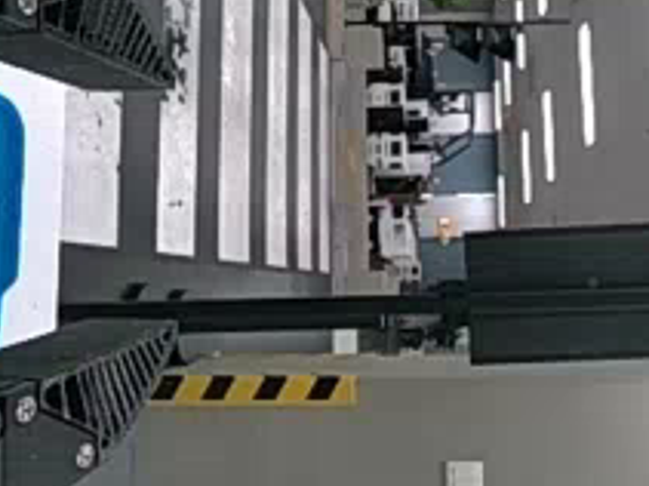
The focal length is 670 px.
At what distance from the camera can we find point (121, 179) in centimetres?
243.4

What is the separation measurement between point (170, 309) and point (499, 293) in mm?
825

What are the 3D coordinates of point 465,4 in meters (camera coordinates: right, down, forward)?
(1.444, -2.428, 6.545)

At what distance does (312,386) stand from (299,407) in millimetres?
87

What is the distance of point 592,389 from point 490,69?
207.46 inches

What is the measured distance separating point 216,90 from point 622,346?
2440mm

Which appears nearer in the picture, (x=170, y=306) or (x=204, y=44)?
(x=170, y=306)

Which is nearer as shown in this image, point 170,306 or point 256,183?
point 170,306

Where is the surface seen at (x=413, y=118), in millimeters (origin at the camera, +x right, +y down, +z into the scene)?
(946, -1308, 6883)

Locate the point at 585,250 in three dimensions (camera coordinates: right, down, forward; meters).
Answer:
(0.674, 0.021, 1.661)

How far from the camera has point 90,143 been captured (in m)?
2.227

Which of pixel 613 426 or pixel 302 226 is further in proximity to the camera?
pixel 302 226

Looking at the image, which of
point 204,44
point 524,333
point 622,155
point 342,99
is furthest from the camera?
point 342,99

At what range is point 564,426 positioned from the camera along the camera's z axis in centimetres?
225.9

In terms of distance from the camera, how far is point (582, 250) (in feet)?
5.460

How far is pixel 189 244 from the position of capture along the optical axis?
10.087ft

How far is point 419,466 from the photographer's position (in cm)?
234.8

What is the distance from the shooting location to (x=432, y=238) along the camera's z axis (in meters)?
7.068

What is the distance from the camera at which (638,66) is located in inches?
173.70

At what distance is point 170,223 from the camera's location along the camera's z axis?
2866 millimetres

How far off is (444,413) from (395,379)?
207mm

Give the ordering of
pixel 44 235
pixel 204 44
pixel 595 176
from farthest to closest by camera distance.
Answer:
1. pixel 595 176
2. pixel 204 44
3. pixel 44 235

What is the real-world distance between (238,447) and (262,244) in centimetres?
189.5
